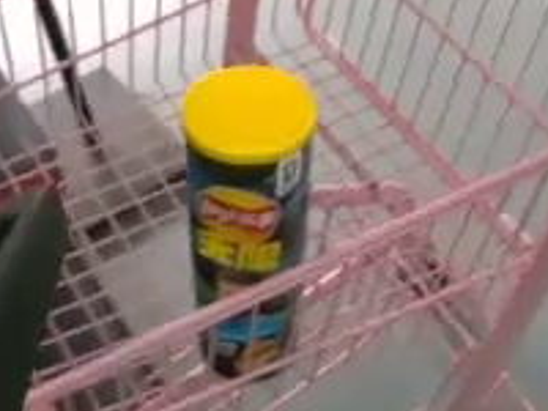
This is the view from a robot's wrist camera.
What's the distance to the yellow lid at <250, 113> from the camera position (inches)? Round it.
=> 18 inches
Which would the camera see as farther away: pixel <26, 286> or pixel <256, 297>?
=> pixel <256, 297>
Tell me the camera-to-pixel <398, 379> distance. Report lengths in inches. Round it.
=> 47 inches
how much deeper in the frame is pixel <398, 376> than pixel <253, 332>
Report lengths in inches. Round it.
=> 25 inches
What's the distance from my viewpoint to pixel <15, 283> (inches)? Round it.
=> 4 inches
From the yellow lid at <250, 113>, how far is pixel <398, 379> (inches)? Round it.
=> 31 inches
